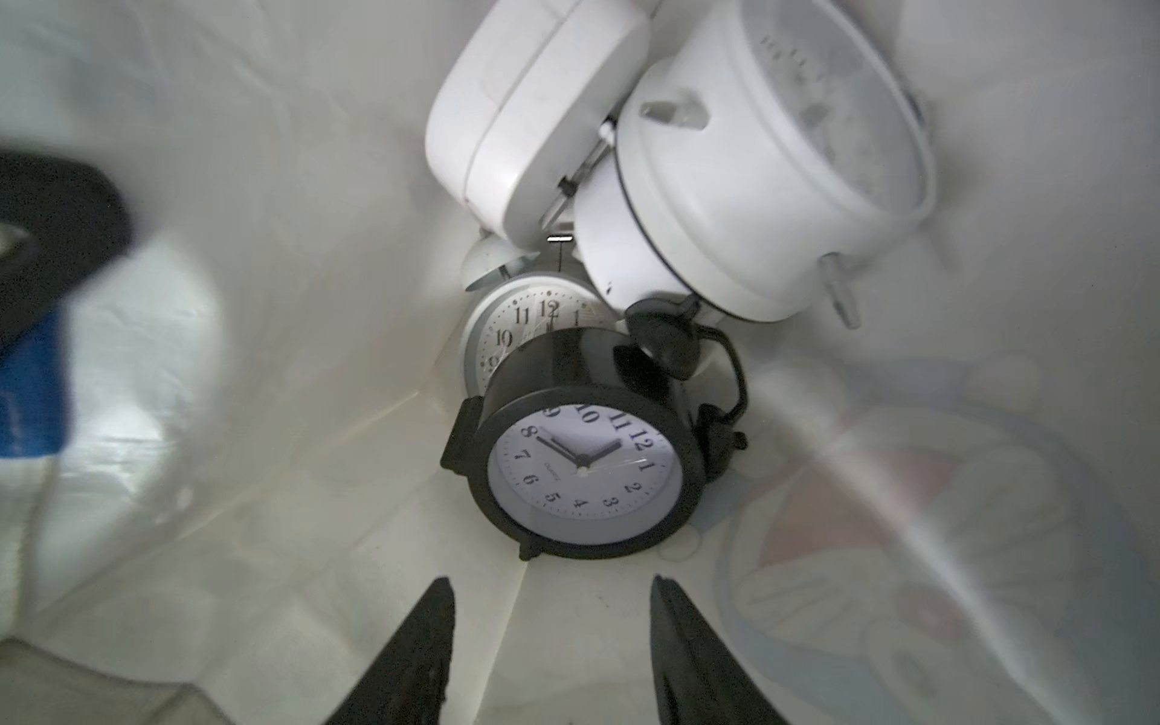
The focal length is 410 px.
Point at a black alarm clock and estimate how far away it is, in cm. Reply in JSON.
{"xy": [586, 454], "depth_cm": 18.0}
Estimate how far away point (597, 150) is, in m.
0.158
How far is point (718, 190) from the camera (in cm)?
12.6
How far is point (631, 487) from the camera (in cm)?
18.4
